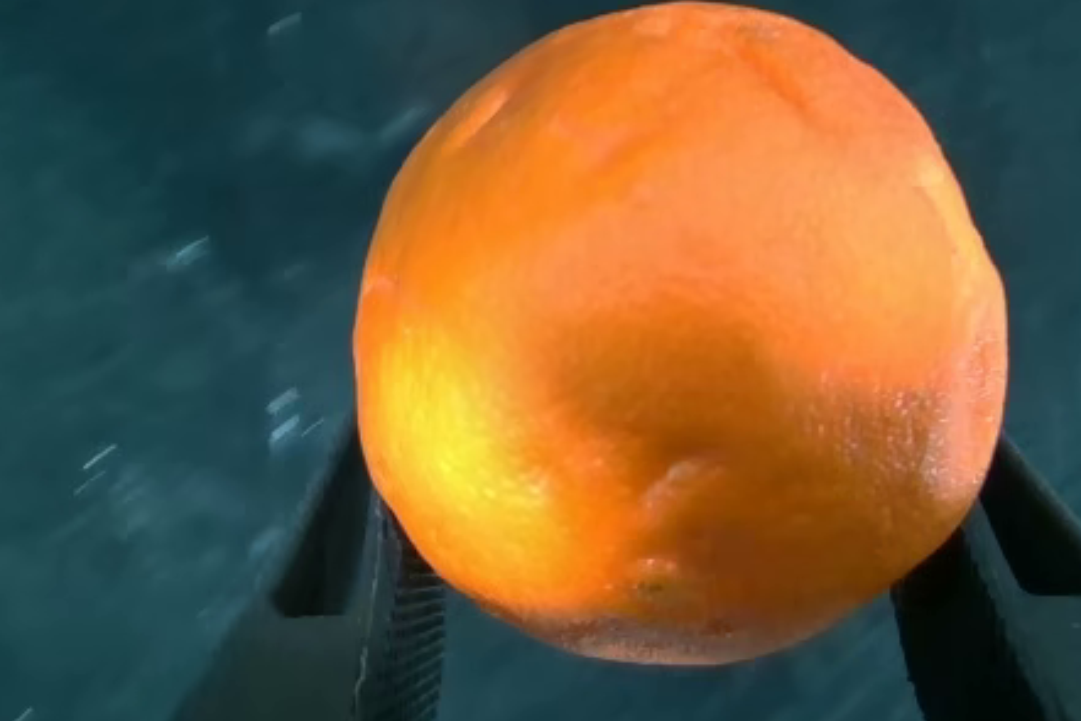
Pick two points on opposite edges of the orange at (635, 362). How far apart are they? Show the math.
Real span: about 5.7 cm
Opposite edges: (396, 514), (947, 166)
Span in pixels = sqrt((947 - 396)^2 + (514 - 166)^2) = 652 px
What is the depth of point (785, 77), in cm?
6.6
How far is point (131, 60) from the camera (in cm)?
12.0
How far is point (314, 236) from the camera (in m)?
0.140
